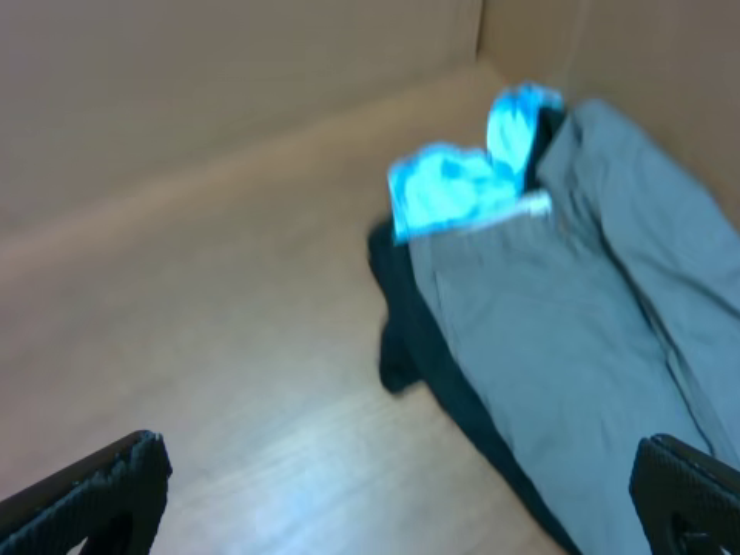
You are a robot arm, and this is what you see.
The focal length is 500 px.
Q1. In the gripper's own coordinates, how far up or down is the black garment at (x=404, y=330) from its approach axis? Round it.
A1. 20 cm down.

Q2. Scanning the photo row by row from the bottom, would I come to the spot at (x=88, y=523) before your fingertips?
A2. Yes.

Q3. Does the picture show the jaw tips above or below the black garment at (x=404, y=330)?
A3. Below.

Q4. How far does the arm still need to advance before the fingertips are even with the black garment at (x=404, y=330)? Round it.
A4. 38 cm.

